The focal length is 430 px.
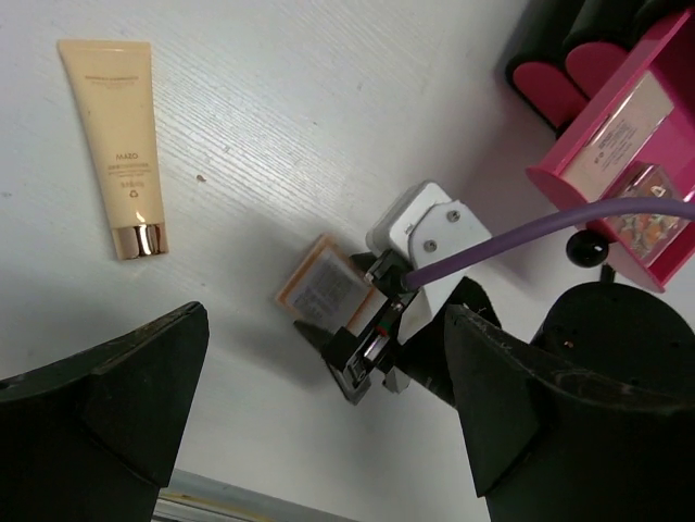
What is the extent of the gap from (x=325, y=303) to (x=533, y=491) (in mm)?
277

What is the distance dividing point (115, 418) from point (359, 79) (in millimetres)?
333

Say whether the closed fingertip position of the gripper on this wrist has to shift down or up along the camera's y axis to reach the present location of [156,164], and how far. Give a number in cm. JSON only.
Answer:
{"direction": "up", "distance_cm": 8.4}

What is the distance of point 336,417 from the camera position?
1.272 ft

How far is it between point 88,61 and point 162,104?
4.9 centimetres

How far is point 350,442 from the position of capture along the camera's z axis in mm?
397

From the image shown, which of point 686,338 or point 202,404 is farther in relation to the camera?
point 202,404

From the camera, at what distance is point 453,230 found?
0.20 m

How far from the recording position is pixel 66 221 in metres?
0.28

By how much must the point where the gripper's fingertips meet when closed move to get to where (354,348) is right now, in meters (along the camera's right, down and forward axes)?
(0.014, 0.029, 0.083)

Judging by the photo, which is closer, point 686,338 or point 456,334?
point 456,334

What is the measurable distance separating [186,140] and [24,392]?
26.8 centimetres

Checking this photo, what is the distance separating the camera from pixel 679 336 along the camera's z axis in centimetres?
16.6

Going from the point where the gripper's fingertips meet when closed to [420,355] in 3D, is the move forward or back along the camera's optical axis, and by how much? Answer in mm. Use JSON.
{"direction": "forward", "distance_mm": 103}

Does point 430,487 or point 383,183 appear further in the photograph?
point 430,487

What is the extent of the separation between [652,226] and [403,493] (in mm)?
338

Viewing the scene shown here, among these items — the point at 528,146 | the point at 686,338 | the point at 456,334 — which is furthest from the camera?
the point at 528,146

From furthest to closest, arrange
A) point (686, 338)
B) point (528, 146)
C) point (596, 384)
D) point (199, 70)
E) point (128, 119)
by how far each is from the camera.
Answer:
point (528, 146)
point (199, 70)
point (128, 119)
point (686, 338)
point (596, 384)

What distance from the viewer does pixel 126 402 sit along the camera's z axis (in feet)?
0.31

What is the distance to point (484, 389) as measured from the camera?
107 millimetres

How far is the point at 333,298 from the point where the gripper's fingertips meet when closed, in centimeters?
20.7

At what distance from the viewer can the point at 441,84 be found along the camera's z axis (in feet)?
1.28

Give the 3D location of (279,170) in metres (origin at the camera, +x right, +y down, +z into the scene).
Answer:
(-0.048, -0.075, 0.339)

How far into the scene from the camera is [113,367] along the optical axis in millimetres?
89

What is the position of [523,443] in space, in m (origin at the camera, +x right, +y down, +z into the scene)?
(0.037, 0.035, 0.084)

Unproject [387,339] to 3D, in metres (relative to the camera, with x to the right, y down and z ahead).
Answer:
(0.027, 0.042, 0.240)

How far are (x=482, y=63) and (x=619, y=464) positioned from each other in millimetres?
424
